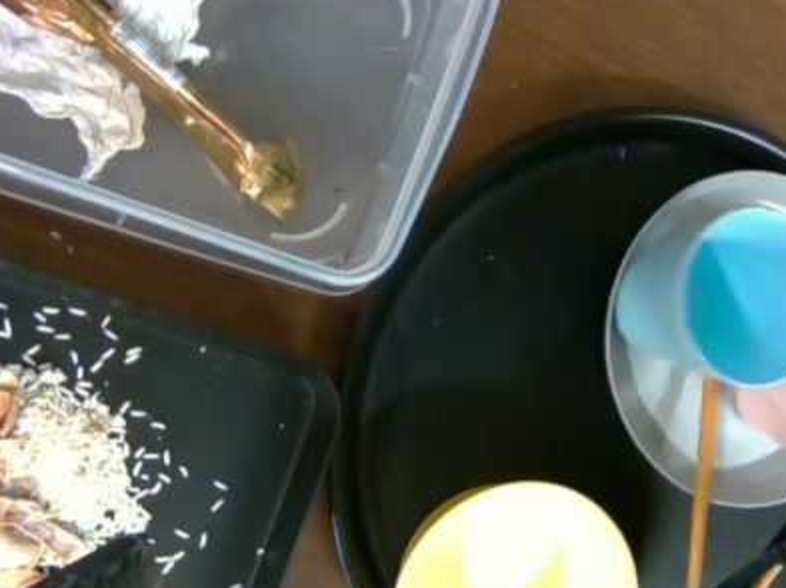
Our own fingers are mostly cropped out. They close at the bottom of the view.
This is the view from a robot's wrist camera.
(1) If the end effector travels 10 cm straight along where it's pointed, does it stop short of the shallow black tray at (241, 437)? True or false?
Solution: True.
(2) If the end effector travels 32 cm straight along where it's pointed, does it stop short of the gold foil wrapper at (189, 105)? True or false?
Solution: False.
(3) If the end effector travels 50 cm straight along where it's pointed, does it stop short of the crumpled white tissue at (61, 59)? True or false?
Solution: False.
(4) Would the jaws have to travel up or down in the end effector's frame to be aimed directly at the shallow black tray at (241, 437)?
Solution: Down.
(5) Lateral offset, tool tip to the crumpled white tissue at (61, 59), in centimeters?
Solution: Left: 17.7 cm.
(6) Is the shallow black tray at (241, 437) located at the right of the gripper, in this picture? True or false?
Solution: False.
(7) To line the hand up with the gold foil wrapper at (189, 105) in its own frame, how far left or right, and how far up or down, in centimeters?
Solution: Left: 11.7 cm, up: 4.2 cm.
